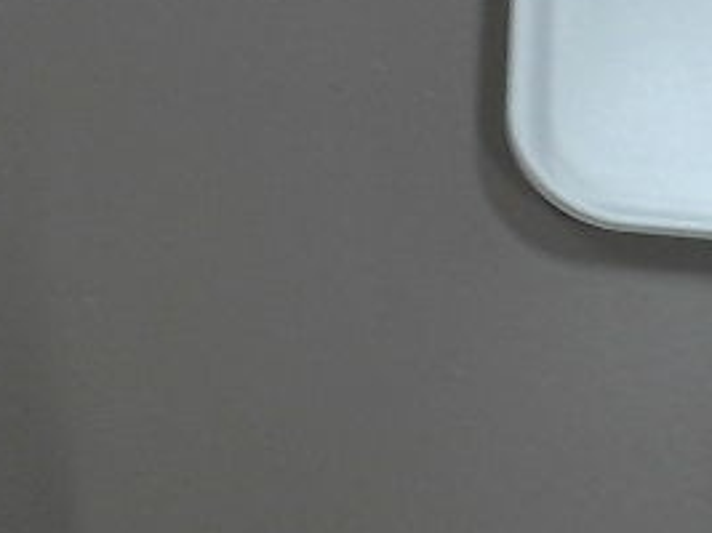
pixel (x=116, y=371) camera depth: 328 millimeters
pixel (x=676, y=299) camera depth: 356 millimeters
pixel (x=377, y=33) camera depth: 375 millimeters
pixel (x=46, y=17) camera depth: 362 millimeters
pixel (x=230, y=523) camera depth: 317 millimeters
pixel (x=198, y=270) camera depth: 341 millimeters
